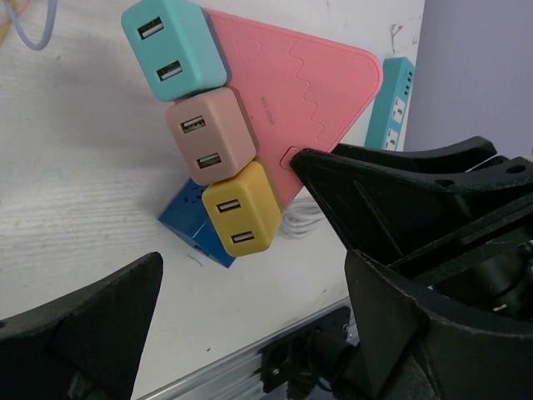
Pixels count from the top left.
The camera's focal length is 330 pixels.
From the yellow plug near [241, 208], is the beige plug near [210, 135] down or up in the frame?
up
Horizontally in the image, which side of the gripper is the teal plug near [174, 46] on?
left
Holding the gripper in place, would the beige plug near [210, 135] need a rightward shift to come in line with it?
yes
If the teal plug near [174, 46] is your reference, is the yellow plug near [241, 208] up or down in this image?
down
